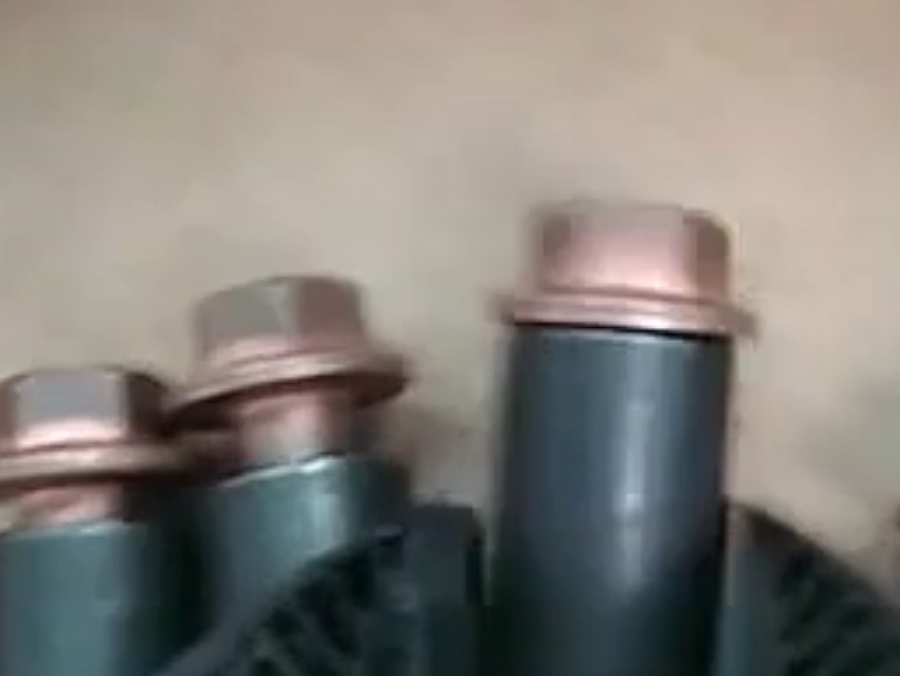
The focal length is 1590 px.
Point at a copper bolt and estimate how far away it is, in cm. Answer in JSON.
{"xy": [68, 432], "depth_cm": 14.2}
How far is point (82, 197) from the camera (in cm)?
16.9
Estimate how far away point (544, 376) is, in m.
0.135
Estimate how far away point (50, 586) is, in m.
0.141
